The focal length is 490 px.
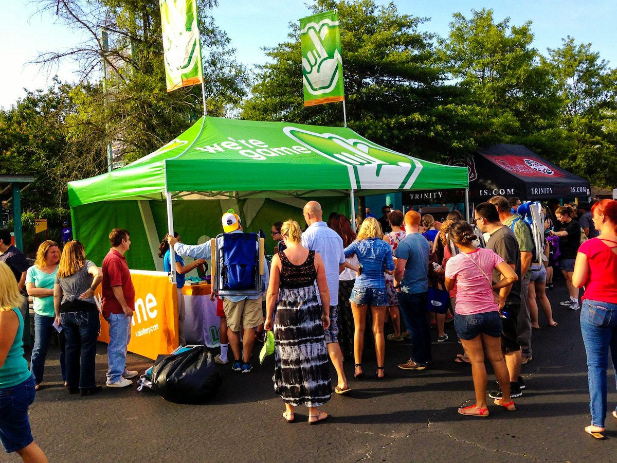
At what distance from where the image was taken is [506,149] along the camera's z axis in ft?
56.3

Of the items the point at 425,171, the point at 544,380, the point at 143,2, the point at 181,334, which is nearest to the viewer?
the point at 544,380

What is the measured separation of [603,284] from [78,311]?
447 centimetres

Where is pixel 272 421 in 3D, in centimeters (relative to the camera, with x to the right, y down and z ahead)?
(-30, 158, 414)

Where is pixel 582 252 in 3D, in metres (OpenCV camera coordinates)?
(1.94, 0.15, 3.51)

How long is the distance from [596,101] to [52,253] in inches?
1253

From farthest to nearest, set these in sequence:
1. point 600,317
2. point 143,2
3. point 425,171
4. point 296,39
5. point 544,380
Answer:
1. point 296,39
2. point 143,2
3. point 425,171
4. point 544,380
5. point 600,317

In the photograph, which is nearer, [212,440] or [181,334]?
[212,440]

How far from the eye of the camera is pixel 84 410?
15.0 ft

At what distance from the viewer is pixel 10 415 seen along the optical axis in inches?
107

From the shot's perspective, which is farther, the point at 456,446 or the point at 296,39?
the point at 296,39

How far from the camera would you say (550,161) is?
2125 centimetres

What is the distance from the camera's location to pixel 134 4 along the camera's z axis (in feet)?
46.8

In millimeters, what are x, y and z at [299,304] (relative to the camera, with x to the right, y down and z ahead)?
(-73, 587, 3992)

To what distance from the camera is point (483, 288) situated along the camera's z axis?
152 inches

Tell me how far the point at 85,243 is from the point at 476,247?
7013mm

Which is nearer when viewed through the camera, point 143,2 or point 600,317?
point 600,317

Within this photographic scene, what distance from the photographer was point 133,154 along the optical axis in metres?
13.9

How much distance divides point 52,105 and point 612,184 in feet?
106

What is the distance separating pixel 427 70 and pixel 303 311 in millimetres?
13255

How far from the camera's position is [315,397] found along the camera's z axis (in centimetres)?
398

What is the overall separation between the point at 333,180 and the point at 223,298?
288 centimetres

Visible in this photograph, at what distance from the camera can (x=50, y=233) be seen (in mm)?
21016
